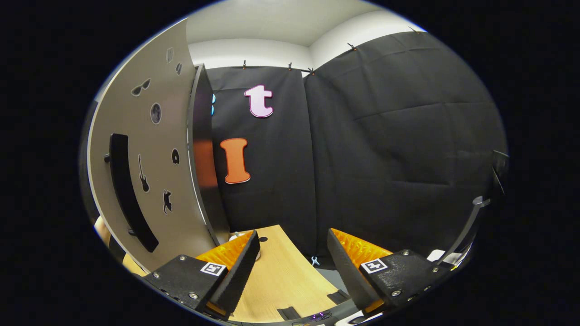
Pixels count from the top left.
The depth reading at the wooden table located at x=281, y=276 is 46.0 cm.
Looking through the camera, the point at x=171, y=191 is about 23.6 cm away.
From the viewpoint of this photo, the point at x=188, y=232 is 26.0 cm away.
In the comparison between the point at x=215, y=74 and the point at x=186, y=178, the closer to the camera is the point at x=186, y=178.
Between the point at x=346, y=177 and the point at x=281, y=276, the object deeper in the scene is the point at x=346, y=177.
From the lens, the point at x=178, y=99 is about 26.1 cm away.
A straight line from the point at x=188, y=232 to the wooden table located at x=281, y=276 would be 46.2 cm long.
